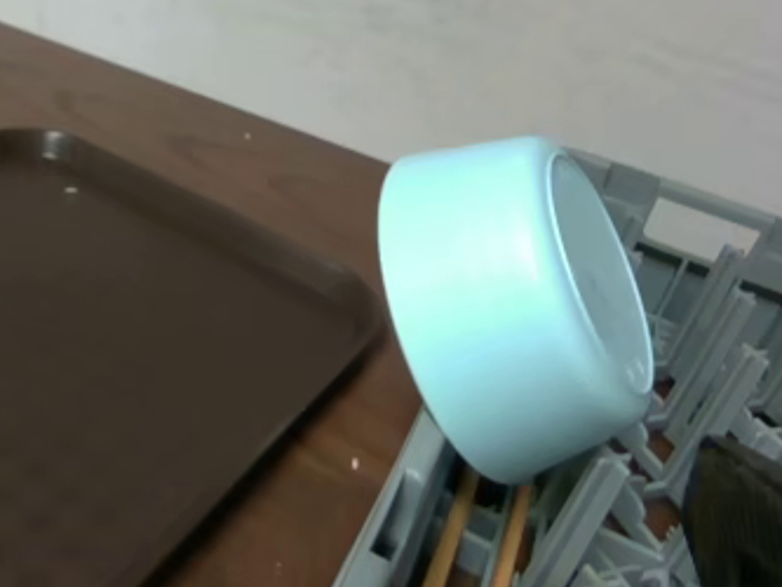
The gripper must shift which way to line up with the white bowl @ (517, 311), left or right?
Right!
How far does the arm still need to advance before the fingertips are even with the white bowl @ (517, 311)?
112mm.
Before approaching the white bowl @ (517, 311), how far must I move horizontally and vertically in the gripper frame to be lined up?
Right 60mm, then down 38mm.
